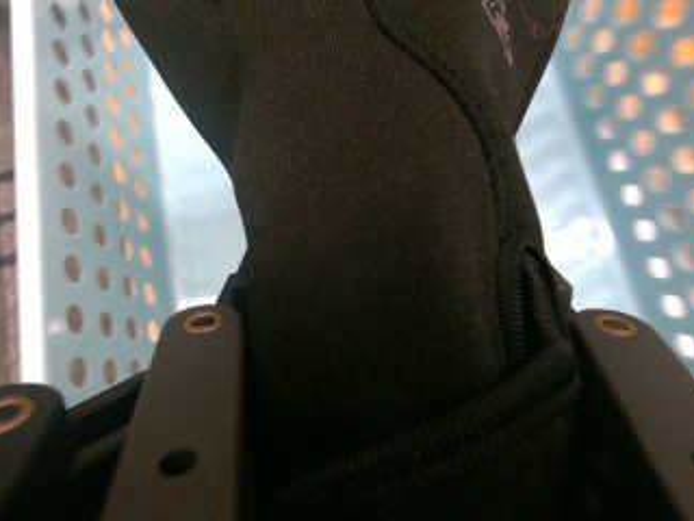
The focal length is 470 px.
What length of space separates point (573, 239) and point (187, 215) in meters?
0.164

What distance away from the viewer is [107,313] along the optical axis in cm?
15.3

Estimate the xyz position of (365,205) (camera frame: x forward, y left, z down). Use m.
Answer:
(0.068, -0.003, -0.008)

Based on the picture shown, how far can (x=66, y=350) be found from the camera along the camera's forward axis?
132mm

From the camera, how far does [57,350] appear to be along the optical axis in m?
0.129

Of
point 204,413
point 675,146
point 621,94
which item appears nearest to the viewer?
point 204,413

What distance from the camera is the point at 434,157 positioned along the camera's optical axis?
0.231ft

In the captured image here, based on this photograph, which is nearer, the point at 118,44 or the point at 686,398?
the point at 686,398

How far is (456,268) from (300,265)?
2.3 cm

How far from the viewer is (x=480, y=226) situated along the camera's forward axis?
72 millimetres

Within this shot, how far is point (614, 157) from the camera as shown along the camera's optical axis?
190 mm

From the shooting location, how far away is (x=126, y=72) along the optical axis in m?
0.199

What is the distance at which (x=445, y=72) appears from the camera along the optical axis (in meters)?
0.074

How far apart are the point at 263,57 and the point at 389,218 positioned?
0.034m

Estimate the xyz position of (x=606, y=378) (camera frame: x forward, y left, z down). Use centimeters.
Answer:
(6.4, -3.6, 1.6)

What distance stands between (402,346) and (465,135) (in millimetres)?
34

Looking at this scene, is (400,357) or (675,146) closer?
(400,357)

